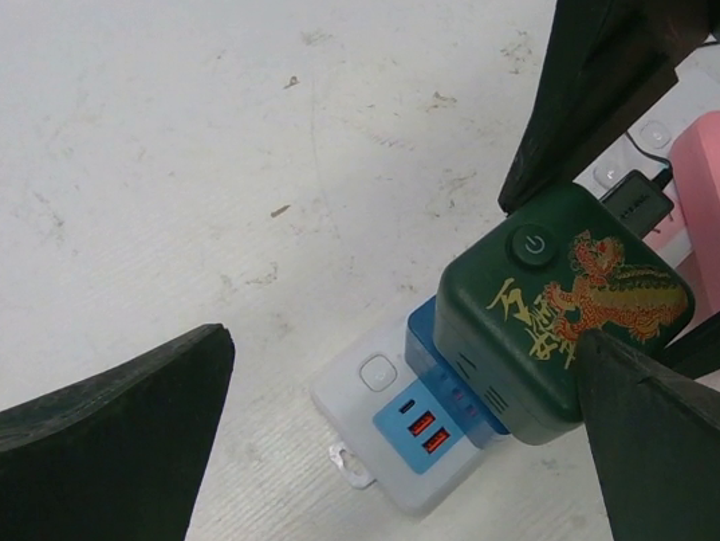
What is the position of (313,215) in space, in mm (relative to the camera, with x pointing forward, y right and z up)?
(343, -26, 32)

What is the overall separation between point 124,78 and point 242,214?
0.419 ft

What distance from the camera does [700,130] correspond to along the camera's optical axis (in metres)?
0.279

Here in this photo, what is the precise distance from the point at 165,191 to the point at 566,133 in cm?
26.2

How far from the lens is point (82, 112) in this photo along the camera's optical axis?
377 millimetres

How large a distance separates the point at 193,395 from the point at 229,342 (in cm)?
2.7

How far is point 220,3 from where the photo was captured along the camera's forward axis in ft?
1.335

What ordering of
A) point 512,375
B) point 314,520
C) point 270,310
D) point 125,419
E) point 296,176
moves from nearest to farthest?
point 125,419, point 512,375, point 314,520, point 270,310, point 296,176

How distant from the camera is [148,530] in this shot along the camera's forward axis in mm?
110

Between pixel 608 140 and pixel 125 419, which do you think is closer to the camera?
pixel 125 419

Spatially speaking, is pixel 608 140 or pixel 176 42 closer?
pixel 608 140

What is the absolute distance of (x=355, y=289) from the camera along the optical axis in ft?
1.065

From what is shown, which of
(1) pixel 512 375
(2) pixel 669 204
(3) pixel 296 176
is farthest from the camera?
(3) pixel 296 176

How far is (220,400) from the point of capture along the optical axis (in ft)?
0.489

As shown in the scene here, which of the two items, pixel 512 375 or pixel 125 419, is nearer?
pixel 125 419

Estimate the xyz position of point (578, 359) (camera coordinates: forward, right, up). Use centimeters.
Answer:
(14.3, 5.6, -2.3)

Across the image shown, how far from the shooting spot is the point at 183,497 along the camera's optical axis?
12.5 centimetres

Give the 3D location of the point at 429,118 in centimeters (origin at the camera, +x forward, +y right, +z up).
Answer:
(36.4, 4.5, 9.6)

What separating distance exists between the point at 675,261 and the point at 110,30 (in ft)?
1.251

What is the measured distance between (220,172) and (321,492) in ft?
0.629

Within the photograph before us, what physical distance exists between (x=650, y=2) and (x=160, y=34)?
35.0cm

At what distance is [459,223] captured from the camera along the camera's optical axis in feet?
1.103

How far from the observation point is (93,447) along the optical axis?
93 millimetres
